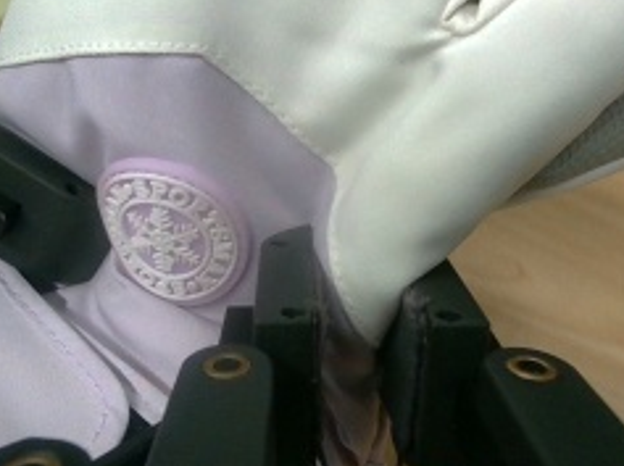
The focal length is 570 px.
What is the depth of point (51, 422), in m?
0.09
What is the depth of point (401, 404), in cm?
8.3
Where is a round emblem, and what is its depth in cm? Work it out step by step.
Location: (175, 230)
Edges: (109, 169), (227, 286)
Span in the image = √((227 − 109)² + (286 − 169)²) = 166 px
Physical span ≈ 2.7 cm
Depth = focal length × physical span ÷ span in the image = 570 × 2.7 ÷ 166 = 9.3 cm
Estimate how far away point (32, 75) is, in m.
0.09
